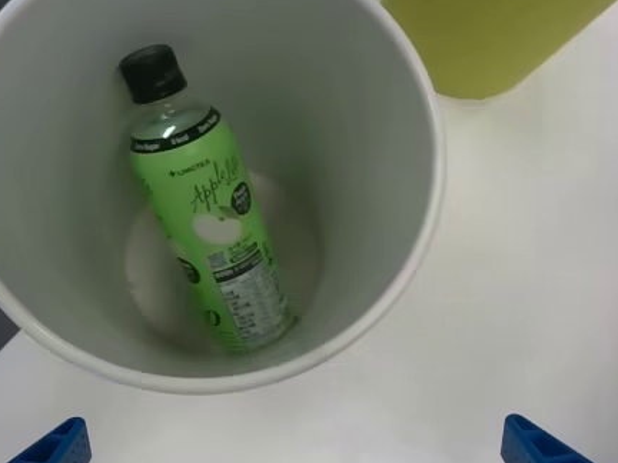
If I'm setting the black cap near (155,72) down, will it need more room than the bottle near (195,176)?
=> no
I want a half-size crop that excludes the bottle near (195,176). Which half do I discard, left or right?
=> left
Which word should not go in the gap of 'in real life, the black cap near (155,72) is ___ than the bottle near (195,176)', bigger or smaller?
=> bigger
